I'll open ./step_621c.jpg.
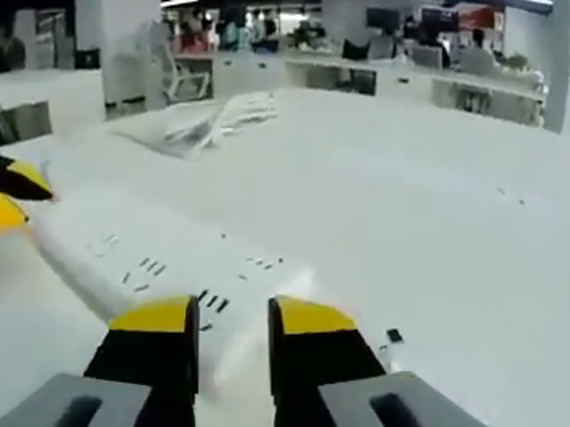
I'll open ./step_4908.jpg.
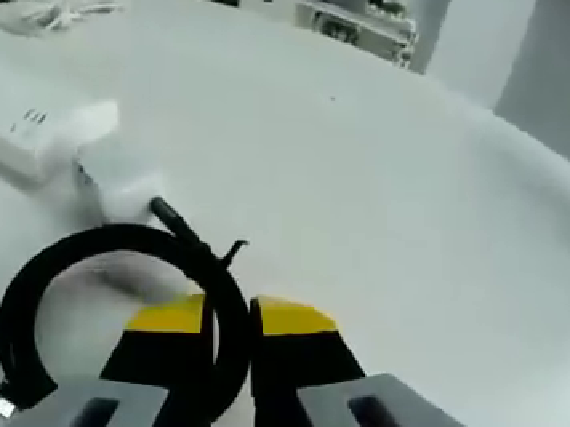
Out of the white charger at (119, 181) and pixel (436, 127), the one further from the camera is pixel (436, 127).
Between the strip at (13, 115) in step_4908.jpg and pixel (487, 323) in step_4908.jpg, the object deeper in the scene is pixel (487, 323) in step_4908.jpg.
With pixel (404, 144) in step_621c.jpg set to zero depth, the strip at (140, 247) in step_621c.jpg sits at -33.2 centimeters.
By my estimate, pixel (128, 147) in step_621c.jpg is 46.0 centimeters from the camera.
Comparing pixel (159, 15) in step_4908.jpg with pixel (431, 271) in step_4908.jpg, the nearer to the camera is pixel (431, 271) in step_4908.jpg.
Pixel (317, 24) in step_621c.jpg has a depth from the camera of 450.6 centimeters.
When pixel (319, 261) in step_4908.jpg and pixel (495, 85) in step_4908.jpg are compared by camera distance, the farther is pixel (495, 85) in step_4908.jpg.
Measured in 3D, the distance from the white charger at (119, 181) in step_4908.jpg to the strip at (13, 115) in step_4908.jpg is 10.8 centimeters.
